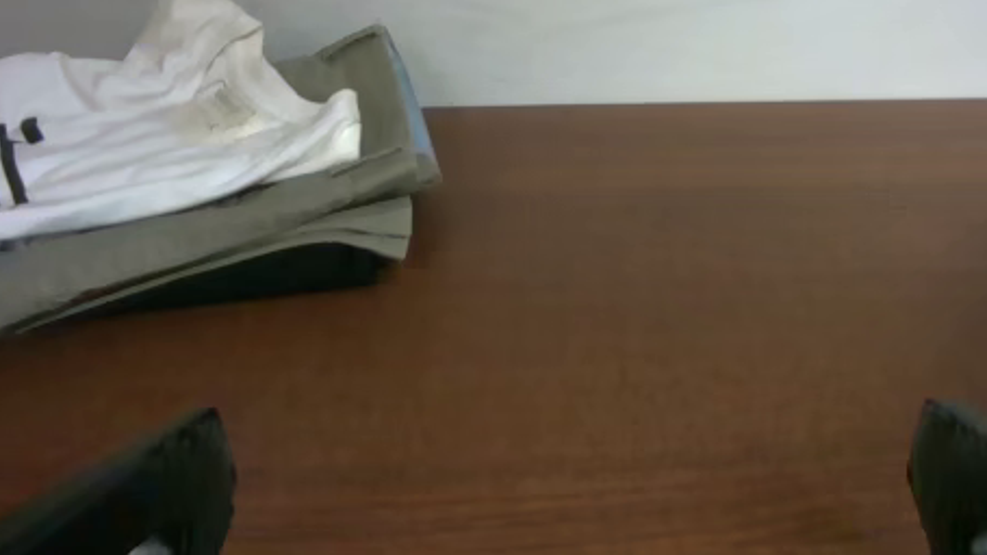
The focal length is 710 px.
In the pointing direction, the distance still to close between the jaws and the white cloth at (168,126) is 13.7 inches.
Relative to the jaws, the side-to-side position of the white cloth is 10.3 inches to the left.
